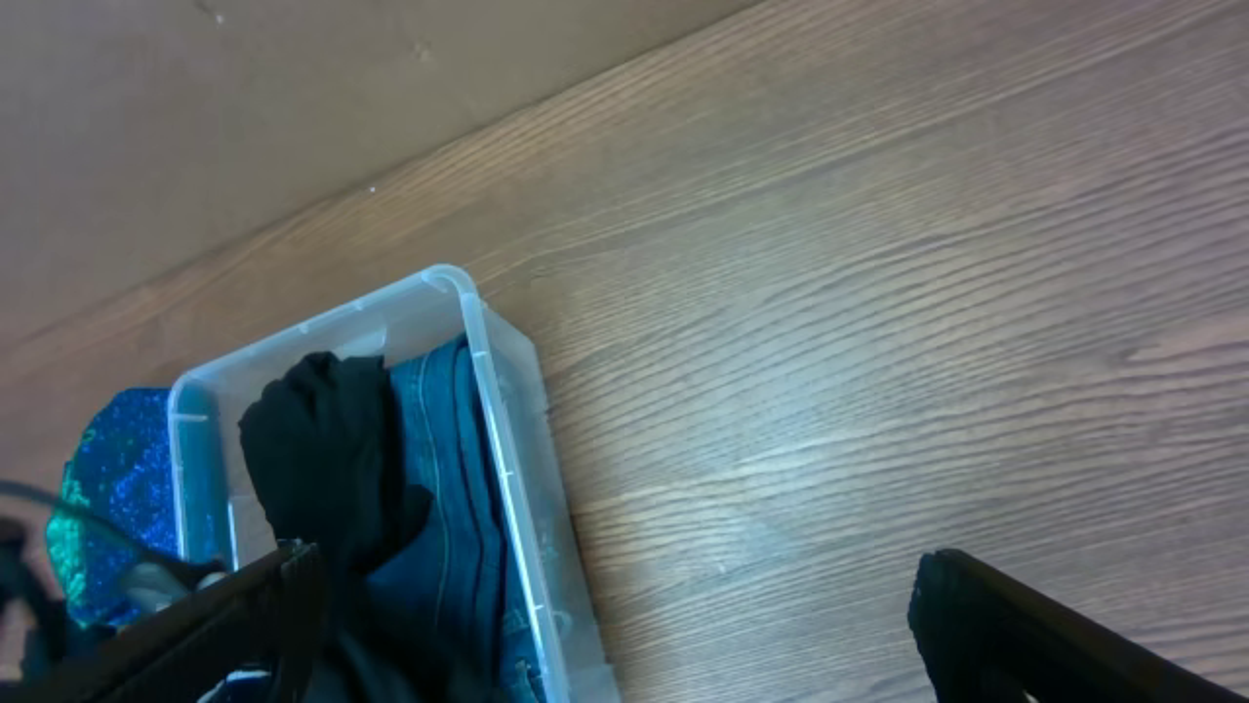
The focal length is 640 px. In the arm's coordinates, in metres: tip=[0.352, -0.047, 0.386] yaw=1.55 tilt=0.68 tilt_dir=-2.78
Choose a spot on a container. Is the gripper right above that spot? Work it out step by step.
Container: at (410, 315)
Spot straight below the gripper: (776, 499)
Error right in the picture ≈ -0.252 m
Error up in the picture ≈ 0.131 m
Picture right, in the arm's axes = (cos(yaw), sin(yaw)) = (cos(1.55), sin(1.55)) = (0.021, 1.000)
Picture up, in the arm's axes = (-sin(yaw), cos(yaw)) = (-1.000, 0.021)
Move = error right × picture right + error up × picture up = -0.252 × (0.021, 1.000) + 0.131 × (-1.000, 0.021) = (-0.136, -0.249) m
Target = tip + move = (0.352, -0.047) + (-0.136, -0.249) = (0.216, -0.296) m
Length of the move = √((-0.136)² + (-0.249)²) = 0.284 m
Lined up (within 0.02 m)? 0.284 ≥ 0.02, so no
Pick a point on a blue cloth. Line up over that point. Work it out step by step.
Blue cloth: at (449, 584)
Spot straight below the gripper: (776, 499)
Error right in the picture ≈ -0.223 m
Error up in the picture ≈ -0.061 m
Picture right, in the arm's axes = (cos(yaw), sin(yaw)) = (cos(1.55), sin(1.55)) = (0.021, 1.000)
Picture up, in the arm's axes = (-sin(yaw), cos(yaw)) = (-1.000, 0.021)
Move = error right × picture right + error up × picture up = -0.223 × (0.021, 1.000) + (-0.061) × (-1.000, 0.021) = (0.056, -0.224) m
Target = tip + move = (0.352, -0.047) + (0.056, -0.224) = (0.408, -0.271) m
Length of the move = √(0.056² + (-0.224)²) = 0.231 m
Lined up to begin with (within 0.02 m)? 0.231 ≥ 0.02, so no
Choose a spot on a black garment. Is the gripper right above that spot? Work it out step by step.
Black garment: at (319, 428)
Spot straight below the gripper: (776, 499)
Error right in the picture ≈ -0.317 m
Error up in the picture ≈ 0.047 m
Picture right, in the arm's axes = (cos(yaw), sin(yaw)) = (cos(1.55), sin(1.55)) = (0.021, 1.000)
Picture up, in the arm's axes = (-sin(yaw), cos(yaw)) = (-1.000, 0.021)
Move = error right × picture right + error up × picture up = -0.317 × (0.021, 1.000) + 0.047 × (-1.000, 0.021) = (-0.054, -0.316) m
Target = tip + move = (0.352, -0.047) + (-0.054, -0.316) = (0.298, -0.363) m
Length of the move = √((-0.054)² + (-0.316)²) = 0.321 m
Lined up (within 0.02 m)? 0.321 ≥ 0.02, so no
